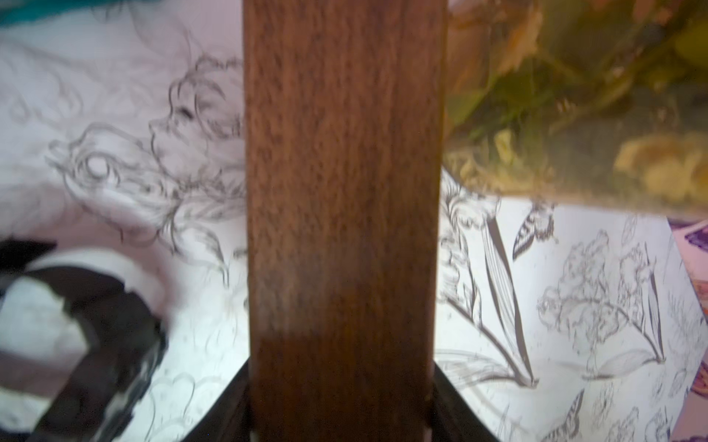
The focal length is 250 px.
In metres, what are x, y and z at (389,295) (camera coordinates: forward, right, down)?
(0.062, 0.012, 0.018)

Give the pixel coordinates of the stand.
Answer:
[344, 191]

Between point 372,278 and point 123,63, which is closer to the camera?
point 372,278

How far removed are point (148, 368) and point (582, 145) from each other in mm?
203

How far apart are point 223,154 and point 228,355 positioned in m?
0.105

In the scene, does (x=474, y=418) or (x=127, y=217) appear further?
(x=127, y=217)

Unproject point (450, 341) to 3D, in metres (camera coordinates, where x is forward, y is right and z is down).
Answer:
(0.208, 0.091, 0.098)

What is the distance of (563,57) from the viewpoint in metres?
0.098

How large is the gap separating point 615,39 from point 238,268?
18.1 centimetres

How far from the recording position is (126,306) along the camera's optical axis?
104 millimetres

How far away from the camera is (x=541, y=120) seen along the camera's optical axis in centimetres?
11.2

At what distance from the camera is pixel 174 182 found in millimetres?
123

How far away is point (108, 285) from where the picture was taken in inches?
4.09

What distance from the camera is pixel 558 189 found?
0.433ft

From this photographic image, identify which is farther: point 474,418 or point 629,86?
point 629,86

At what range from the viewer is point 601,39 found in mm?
88

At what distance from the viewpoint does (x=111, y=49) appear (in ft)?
0.357

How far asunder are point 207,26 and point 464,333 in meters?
0.265
